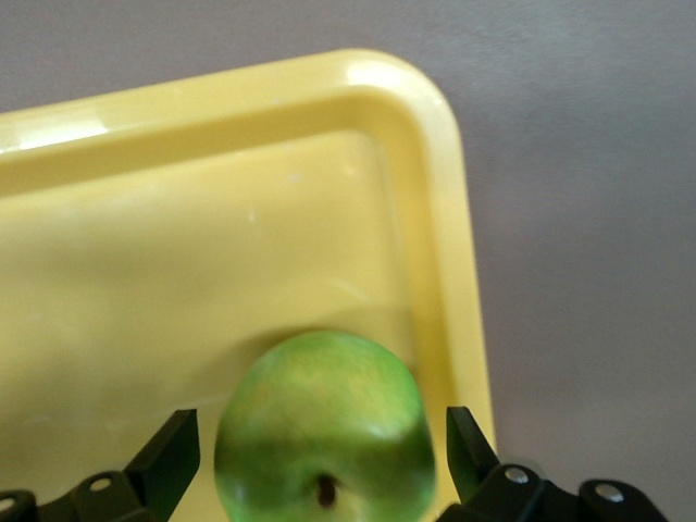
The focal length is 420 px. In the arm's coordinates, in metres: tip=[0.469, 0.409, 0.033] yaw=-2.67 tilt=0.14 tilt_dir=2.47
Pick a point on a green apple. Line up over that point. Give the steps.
Green apple: pixel (324, 435)
Where the gripper would land: (322, 415)
Offset right in the image ≈ 0.001 m
Offset up in the image ≈ 0.015 m (as if seen from straight overhead; perspective puts the point's pixel below the landing spot)
Image right, in the arm's axes = (cos(yaw), sin(yaw)) = (cos(-2.67), sin(-2.67)) = (-0.891, -0.454)
Image up, in the arm's axes = (-sin(yaw), cos(yaw)) = (0.454, -0.891)
Move = offset right * image right + offset up * image up = 0.001 * (-0.891, -0.454) + 0.015 * (0.454, -0.891) = (0.006, -0.014) m
Goal = tip + move = (0.469, 0.409) + (0.006, -0.014) = (0.475, 0.395) m
Length of the move = sqrt(0.006^2 + (-0.014)^2) = 0.015 m
Lined up to begin with (within 0.02 m)? 0.015 < 0.02, so yes
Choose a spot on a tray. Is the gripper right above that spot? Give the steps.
Tray: pixel (194, 222)
Where the gripper would land: (322, 415)
Offset right in the image ≈ -0.052 m
Offset up in the image ≈ 0.072 m
Image right, in the arm's axes = (cos(yaw), sin(yaw)) = (cos(-2.67), sin(-2.67)) = (-0.891, -0.454)
Image up, in the arm's axes = (-sin(yaw), cos(yaw)) = (0.454, -0.891)
Move = offset right * image right + offset up * image up = -0.052 * (-0.891, -0.454) + 0.072 * (0.454, -0.891) = (0.079, -0.041) m
Goal = tip + move = (0.469, 0.409) + (0.079, -0.041) = (0.548, 0.368) m
Length of the move = sqrt(0.079^2 + (-0.041)^2) = 0.089 m
Lined up (within 0.02 m)? 0.089 >= 0.02, so no
